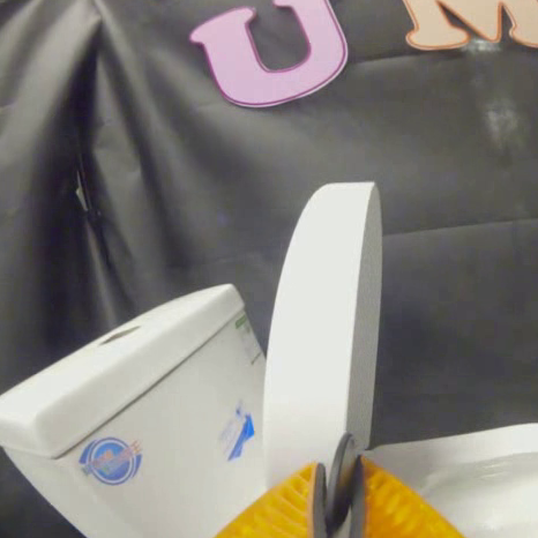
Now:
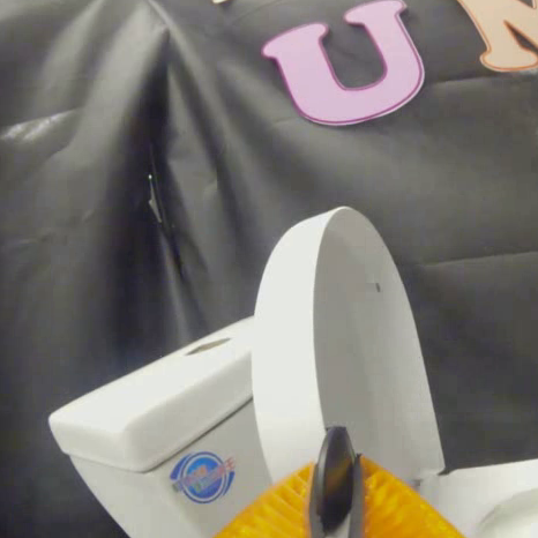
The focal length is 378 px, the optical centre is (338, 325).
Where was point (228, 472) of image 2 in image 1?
[134, 455]
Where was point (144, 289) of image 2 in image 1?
[72, 279]
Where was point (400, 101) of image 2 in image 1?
[321, 81]
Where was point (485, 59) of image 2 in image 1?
[411, 38]
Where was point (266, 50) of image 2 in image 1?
[193, 35]
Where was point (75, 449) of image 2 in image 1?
[4, 441]
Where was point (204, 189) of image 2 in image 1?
[128, 177]
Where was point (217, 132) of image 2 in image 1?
[142, 118]
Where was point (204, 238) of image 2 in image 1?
[128, 225]
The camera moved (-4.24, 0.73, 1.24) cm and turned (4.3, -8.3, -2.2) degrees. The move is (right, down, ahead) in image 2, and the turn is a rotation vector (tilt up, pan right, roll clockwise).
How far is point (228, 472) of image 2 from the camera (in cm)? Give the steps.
Match in image 1: (134, 455)
Lens distortion: too large to triangulate
Depth by eye ≈ 22.7 cm
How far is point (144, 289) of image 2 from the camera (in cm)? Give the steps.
Match in image 1: (72, 279)
Lens distortion: too large to triangulate
Depth by eye ≈ 59.5 cm
